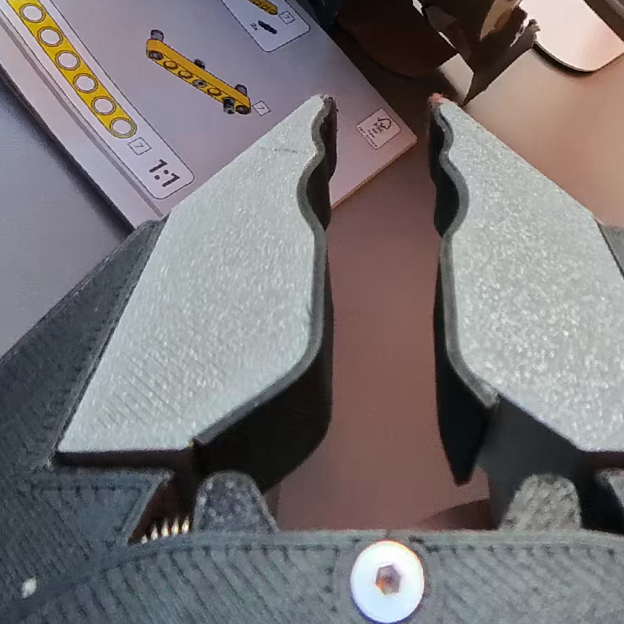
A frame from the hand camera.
- From the camera's point of view, which is nearer: the point at column 231, row 150 or the point at column 7, row 519? Reply in plain English.
- The nearer to the camera, of the point at column 231, row 150 and the point at column 7, row 519, is the point at column 7, row 519.
- From the camera's point of view, which is nearer: the point at column 600, row 135 or the point at column 203, row 419? Reply in plain English.
- The nearer to the camera, of the point at column 600, row 135 and the point at column 203, row 419, is the point at column 203, row 419.
- From the camera's point of view, which is nearer: the point at column 163, row 545 or the point at column 551, row 251? Reply in plain English.
- The nearer to the camera, of the point at column 163, row 545 and the point at column 551, row 251, is the point at column 163, row 545.
- Depth to the point at column 529, row 307, please. Reply in plain English.
- The scene depth at the point at column 529, row 307 is 3.1 inches.
- Tell me the distance between the point at column 231, row 150 and the point at column 203, row 419. Reply in plain English.
- From the point at column 231, row 150 to the point at column 203, row 419 it is 5.0 inches.
